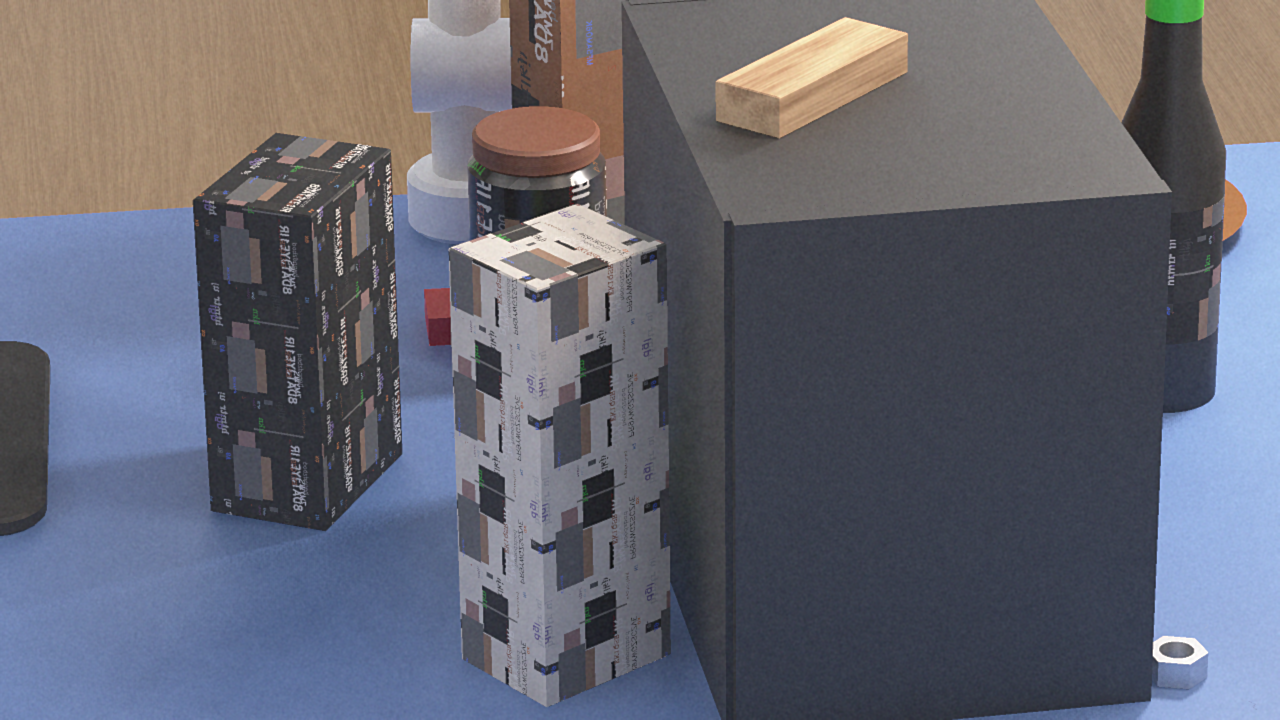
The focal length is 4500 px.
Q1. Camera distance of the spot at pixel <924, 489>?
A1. It's 2.03 m away.

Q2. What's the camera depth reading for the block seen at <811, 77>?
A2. Its depth is about 2.07 m.

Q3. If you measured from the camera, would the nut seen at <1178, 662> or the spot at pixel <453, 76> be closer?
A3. It looks like the nut seen at <1178, 662> is nearer.

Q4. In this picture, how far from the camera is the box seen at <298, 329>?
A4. Depth: 2.22 m.

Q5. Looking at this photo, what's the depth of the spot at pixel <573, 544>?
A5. Its depth is about 2.08 m.

